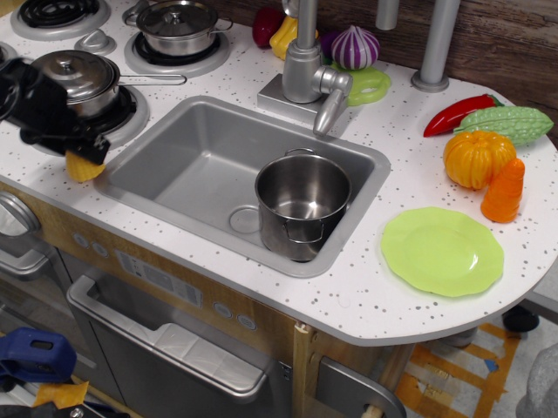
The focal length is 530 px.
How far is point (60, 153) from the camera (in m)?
0.52
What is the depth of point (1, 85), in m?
0.41
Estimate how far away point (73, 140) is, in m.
0.47
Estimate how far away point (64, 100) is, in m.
0.46
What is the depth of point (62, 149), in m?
0.52
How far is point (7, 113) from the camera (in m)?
0.42
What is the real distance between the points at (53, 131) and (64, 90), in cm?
3.9
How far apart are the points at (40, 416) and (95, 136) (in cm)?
30.5
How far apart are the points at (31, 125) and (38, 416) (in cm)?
30.5
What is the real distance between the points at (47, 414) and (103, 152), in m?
0.34
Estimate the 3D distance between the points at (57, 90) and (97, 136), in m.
0.05
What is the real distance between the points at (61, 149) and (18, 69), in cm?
10.5
